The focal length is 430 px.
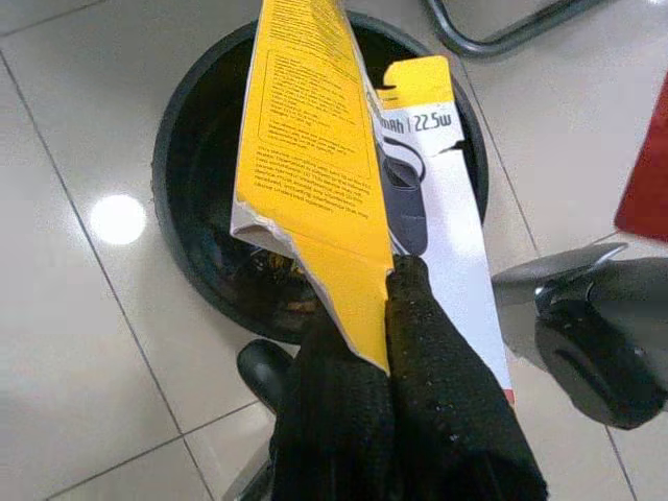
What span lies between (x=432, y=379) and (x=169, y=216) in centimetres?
28.7

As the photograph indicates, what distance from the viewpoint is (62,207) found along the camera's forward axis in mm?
536

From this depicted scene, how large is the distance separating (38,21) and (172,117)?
15.78 inches

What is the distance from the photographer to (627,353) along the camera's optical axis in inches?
9.60

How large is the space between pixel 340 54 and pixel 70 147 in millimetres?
527

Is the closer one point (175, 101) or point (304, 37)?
point (304, 37)

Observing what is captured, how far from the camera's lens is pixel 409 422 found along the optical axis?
0.190 feet

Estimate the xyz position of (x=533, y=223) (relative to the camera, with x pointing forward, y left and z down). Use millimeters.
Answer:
(633, -297, -39)

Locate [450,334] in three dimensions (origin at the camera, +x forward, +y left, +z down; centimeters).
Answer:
(6.9, -1.8, 1.4)

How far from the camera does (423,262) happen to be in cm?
11.1

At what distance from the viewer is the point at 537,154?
626mm

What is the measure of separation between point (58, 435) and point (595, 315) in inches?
24.84

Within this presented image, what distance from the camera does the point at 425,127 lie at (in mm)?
184

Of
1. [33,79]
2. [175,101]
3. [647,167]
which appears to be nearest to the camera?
[647,167]

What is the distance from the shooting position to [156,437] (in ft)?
1.824

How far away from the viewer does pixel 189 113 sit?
1.038 ft

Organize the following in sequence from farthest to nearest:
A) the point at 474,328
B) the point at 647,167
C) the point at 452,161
the point at 452,161 > the point at 474,328 > the point at 647,167

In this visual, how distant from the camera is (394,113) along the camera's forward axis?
19.1 centimetres

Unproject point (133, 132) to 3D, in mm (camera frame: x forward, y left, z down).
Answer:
(546, 271, -155)

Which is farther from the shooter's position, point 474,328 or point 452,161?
point 452,161

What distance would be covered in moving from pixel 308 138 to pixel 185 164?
0.856ft

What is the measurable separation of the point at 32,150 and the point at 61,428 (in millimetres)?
363

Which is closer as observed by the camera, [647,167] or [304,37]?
[647,167]
